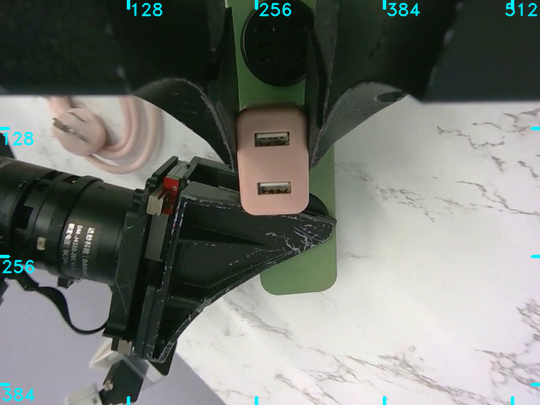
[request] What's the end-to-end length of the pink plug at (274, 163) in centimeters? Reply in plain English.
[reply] The length of the pink plug at (274, 163) is about 4.0 centimeters.
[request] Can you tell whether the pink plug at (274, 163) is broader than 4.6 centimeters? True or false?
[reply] False
